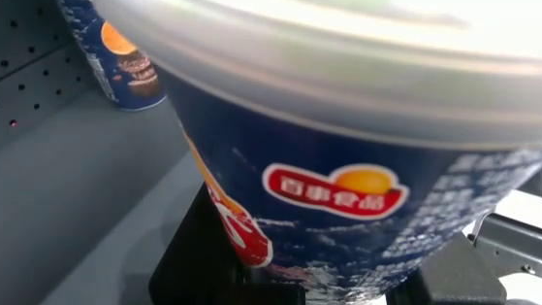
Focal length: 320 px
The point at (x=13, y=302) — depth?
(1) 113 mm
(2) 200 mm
(2) 200 mm
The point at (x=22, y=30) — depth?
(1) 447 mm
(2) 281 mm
(2) 281 mm
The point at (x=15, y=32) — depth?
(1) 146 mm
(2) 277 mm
(2) 277 mm
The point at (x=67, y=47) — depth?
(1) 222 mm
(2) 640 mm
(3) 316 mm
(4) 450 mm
(3) 316 mm
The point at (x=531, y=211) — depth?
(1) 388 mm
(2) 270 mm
(1) 388 mm
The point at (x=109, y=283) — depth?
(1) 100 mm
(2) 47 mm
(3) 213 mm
(3) 213 mm
